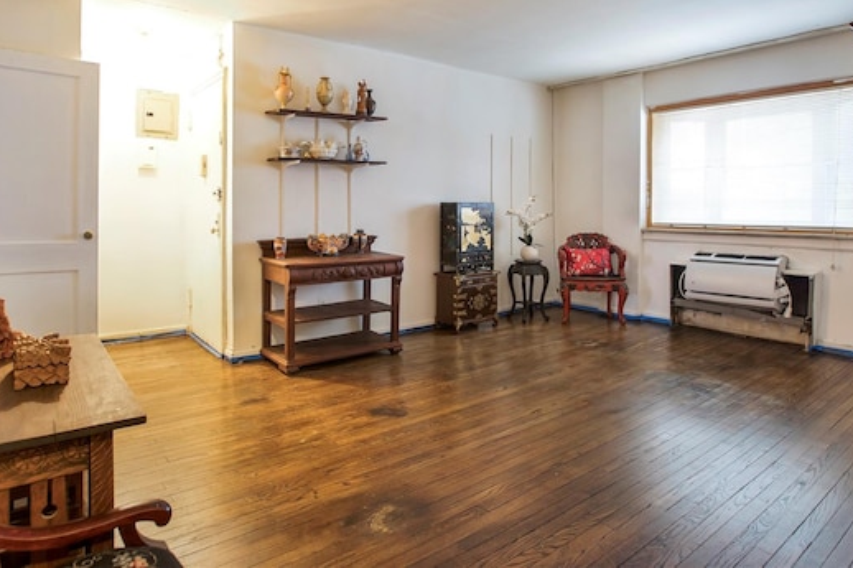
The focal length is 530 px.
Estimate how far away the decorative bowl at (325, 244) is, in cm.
434.0
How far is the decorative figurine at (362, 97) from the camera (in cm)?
466.4
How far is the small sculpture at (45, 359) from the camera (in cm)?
145.4
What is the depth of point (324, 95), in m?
4.430
